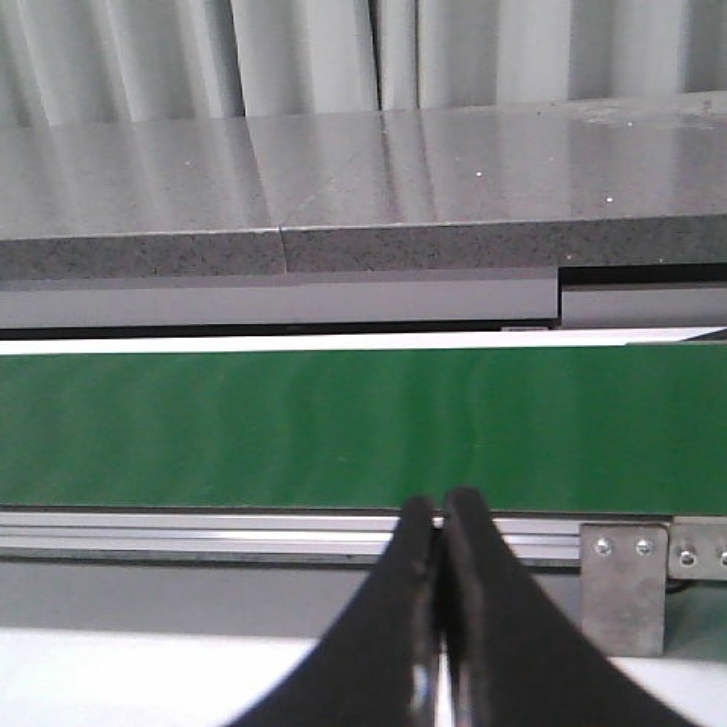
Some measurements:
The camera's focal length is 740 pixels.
How wide must the gripper open to fit around the metal bracket in metres? Roughly is fine.
0.03 m

